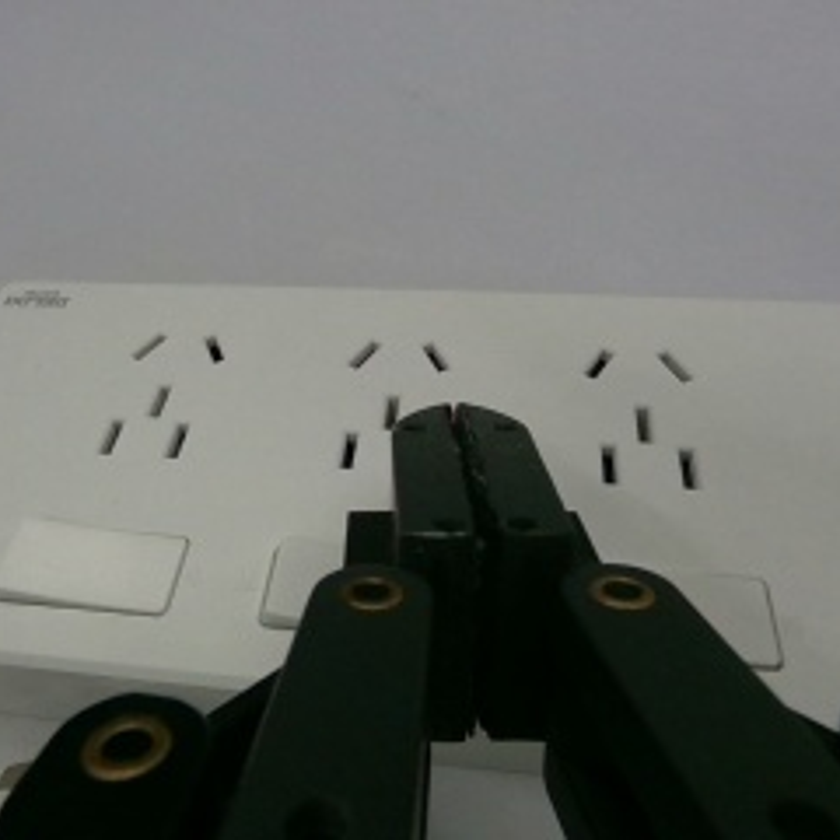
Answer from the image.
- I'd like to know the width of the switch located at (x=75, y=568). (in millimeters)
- 13 millimeters.
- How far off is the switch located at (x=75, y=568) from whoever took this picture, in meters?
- 0.119 meters.
